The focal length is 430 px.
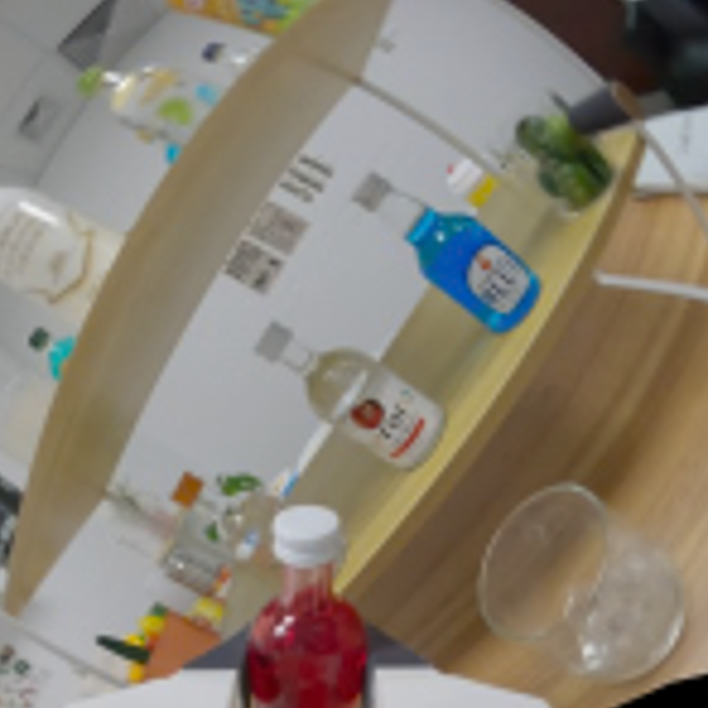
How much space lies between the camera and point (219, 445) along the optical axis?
201.1cm

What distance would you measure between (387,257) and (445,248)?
6.113ft

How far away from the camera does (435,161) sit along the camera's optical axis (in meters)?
1.95

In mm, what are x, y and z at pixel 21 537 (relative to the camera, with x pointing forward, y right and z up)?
(158, -178, -92)

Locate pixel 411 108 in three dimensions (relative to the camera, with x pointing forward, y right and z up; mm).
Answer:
(336, 60, 229)

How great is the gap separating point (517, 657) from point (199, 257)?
1.139 ft

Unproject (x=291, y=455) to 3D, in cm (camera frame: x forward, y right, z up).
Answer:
(206.9, -31.3, -51.0)

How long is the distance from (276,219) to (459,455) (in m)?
1.89

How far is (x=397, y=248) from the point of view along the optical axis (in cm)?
199.6

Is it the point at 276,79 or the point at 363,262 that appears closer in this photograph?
the point at 276,79

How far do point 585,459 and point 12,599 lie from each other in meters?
0.43

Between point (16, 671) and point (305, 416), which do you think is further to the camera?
point (305, 416)

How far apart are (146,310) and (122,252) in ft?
0.19

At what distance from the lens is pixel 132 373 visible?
0.24m

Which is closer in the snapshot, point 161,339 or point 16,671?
point 161,339

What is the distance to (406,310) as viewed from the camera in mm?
2046

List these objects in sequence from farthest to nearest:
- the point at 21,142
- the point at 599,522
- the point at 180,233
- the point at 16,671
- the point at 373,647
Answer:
1. the point at 21,142
2. the point at 16,671
3. the point at 180,233
4. the point at 599,522
5. the point at 373,647

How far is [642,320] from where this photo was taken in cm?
31.4

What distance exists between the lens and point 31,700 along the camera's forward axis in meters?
0.46

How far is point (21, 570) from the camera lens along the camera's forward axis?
0.532ft

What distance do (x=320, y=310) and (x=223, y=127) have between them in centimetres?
184.7

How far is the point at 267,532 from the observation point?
0.20 meters

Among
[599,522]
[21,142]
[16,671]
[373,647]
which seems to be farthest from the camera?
[21,142]
